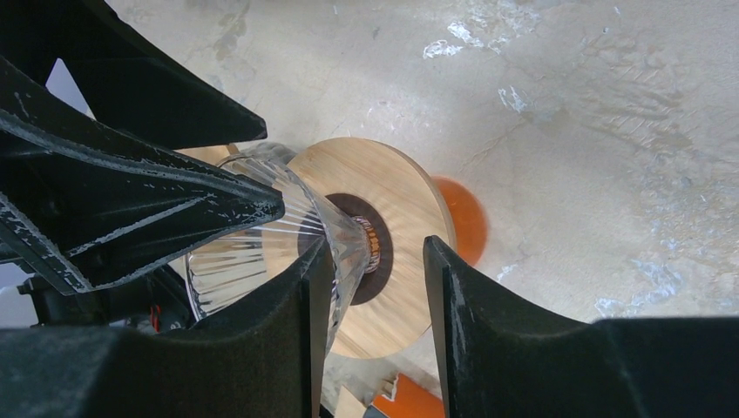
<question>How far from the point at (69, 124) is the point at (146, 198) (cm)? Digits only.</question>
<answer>3.7</answer>
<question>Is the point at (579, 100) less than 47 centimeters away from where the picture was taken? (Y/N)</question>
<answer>Y</answer>
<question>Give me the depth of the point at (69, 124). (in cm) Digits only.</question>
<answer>10.8</answer>
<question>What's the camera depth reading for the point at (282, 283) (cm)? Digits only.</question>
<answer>10.3</answer>
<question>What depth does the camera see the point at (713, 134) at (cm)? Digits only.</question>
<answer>23.3</answer>
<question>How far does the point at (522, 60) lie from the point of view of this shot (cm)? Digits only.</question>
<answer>28.3</answer>
